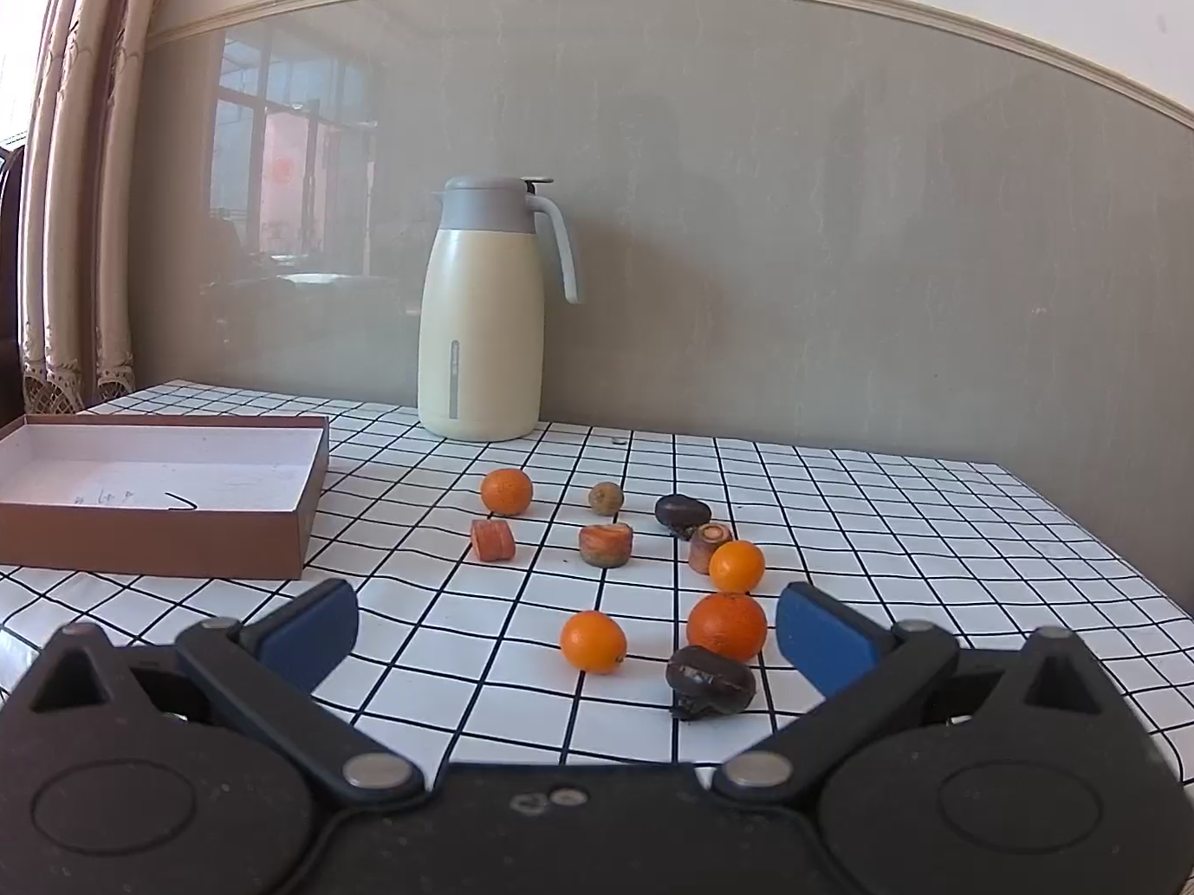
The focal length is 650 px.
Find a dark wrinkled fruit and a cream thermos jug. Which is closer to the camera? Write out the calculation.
Dark wrinkled fruit: pixel (708, 684), depth: about 27.0 cm
Cream thermos jug: pixel (482, 292), depth: about 63.6 cm
Depths: 27.0 < 63.6
Closer: dark wrinkled fruit
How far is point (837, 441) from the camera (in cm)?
75.3
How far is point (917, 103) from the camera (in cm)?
63.6
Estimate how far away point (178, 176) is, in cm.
78.8
